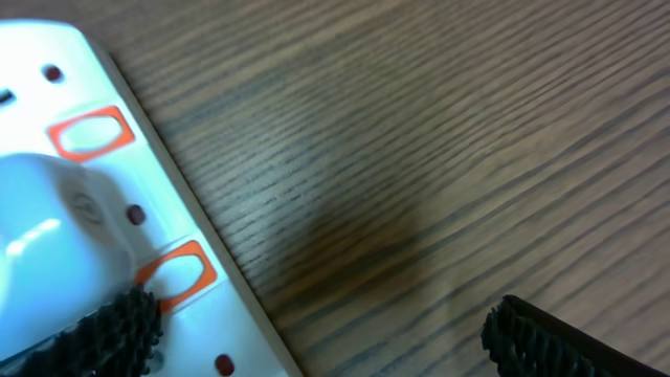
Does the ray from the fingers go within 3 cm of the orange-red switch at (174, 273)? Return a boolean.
false
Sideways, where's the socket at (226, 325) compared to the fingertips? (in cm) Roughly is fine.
Just about 3 cm to the left.
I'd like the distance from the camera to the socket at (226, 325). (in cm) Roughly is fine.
Around 11 cm.
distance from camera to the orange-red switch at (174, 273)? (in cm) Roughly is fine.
10 cm.
